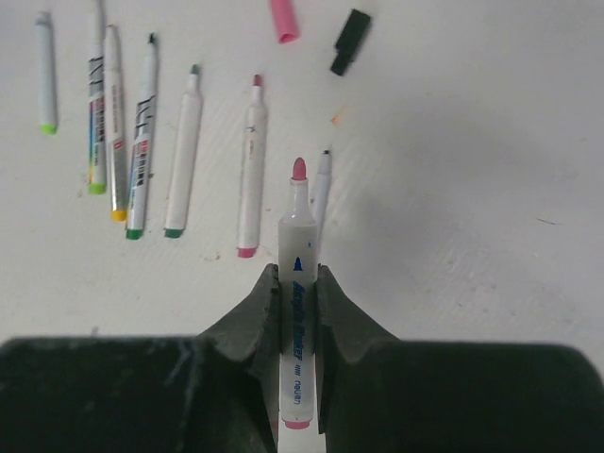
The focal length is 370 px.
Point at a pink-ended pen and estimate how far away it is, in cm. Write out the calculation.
Position in the image: (255, 136)
Endpoints: (246, 257), (259, 74)
Size in the image = √((259 - 246)² + (257 - 74)²) = 183 px
Physical size ≈ 11.2 cm
Depth = focal length × physical size / size in the image = 370 × 11.2 / 183 = 22.6 cm
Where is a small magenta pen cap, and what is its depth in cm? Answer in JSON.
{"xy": [286, 25], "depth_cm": 21.1}
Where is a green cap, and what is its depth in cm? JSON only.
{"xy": [133, 235], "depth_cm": 24.8}
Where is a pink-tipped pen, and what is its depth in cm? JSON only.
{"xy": [298, 175], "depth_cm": 13.0}
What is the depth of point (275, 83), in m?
0.225
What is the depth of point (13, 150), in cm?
27.1
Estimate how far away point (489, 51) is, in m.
0.198
